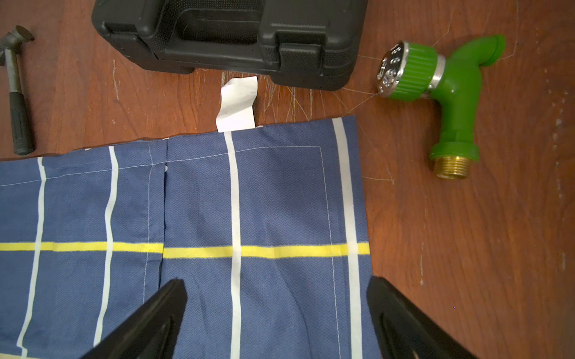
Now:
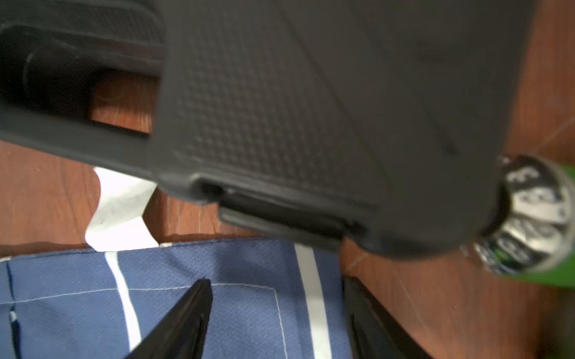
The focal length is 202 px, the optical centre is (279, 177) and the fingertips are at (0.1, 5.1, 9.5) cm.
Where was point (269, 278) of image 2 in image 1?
[317, 141]
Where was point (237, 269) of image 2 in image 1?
[299, 138]
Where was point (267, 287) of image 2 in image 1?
[316, 146]
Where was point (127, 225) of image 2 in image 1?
[242, 113]
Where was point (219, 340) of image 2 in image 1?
[286, 178]
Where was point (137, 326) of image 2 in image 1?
[238, 173]
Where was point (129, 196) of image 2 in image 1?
[241, 97]
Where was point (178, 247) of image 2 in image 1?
[267, 127]
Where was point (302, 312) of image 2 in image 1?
[336, 158]
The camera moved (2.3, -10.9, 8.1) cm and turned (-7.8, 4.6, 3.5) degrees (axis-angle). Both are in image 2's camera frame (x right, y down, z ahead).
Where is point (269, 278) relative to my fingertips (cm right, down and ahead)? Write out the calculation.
In image 1: (317, 141)
Lens distortion: small
Without the rotation = (317, 141) rotated by (7.8, -4.6, -3.5) degrees = (298, 110)
Parallax in y = 110 - 278 = -168 px
Pixels from centre = 110 - 177 = -67 px
Depth = (focal length * move down - pixels from centre * move ahead) / parallax = (202 * (-10.9) - (-67) * 8.1) / (-168) = (-2201.8 - (-542.7)) / (-168) = -1659.1 / (-168) = 9.9 cm
Right of the camera ~ -0.5 cm
Down from the camera ~ 4.6 cm
From the fingertips = (right, down, depth) - fingertips = (-0.5, 4.6, 9.9) - (0.1, 5.1, 9.5) = (-0.6, -0.5, 0.4) cm
Is that point where the fingertips would close? maybe
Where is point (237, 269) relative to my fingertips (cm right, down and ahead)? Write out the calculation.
In image 1: (299, 138)
Lens distortion: small
Without the rotation = (299, 138) rotated by (7.8, -4.6, -3.5) degrees = (280, 108)
Parallax in y = 108 - 269 = -161 px
Pixels from centre = 108 - 177 = -69 px
Depth = (focal length * move down - pixels from centre * move ahead) / parallax = (202 * (-10.9) - (-69) * 8.1) / (-161) = (-2201.8 - (-558.9)) / (-161) = -1642.9 / (-161) = 10.2 cm
Right of the camera ~ -2.1 cm
Down from the camera ~ 4.3 cm
From the fingertips = (right, down, depth) - fingertips = (-2.1, 4.3, 10.2) - (0.1, 5.1, 9.5) = (-2.2, -0.8, 0.7) cm
Is that point where the fingertips would close? maybe
